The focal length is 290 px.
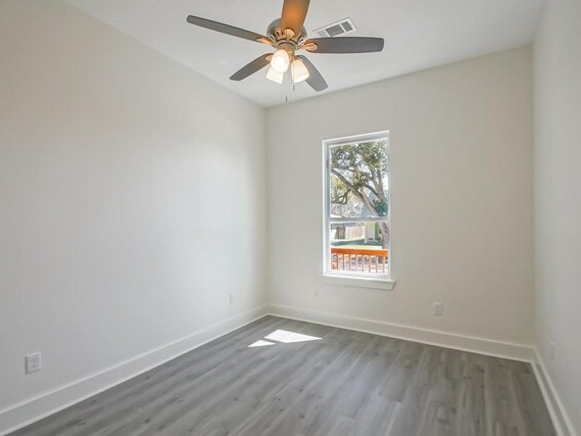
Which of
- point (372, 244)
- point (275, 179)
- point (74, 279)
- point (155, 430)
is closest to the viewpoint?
point (155, 430)

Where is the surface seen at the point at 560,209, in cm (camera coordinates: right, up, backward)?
(167, 5, -175)

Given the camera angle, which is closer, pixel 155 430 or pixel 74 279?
pixel 155 430

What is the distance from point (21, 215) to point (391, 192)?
306cm

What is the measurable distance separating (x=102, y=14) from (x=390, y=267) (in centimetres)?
336

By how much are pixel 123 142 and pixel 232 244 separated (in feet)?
5.19

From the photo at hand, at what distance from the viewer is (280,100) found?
382cm

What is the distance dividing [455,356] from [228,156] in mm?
3138

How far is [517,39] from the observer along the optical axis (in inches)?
95.0

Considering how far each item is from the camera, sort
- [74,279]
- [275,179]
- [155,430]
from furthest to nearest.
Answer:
[275,179] → [74,279] → [155,430]

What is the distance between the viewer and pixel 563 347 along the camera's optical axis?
169cm

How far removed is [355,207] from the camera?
11.6 feet

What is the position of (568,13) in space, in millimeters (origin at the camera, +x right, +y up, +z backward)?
(1532, 1126, -1553)

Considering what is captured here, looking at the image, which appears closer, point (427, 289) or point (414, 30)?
point (414, 30)

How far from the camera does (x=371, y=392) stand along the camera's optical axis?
84.5 inches

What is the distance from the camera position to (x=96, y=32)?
232 cm

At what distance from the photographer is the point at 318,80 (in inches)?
87.9

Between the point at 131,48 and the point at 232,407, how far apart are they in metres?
2.92

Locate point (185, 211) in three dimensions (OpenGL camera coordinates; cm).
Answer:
(-104, 6, -299)

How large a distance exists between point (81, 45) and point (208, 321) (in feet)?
8.69

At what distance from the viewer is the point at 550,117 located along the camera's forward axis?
192cm

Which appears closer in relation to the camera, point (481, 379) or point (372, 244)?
point (481, 379)

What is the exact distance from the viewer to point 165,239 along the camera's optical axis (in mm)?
2797
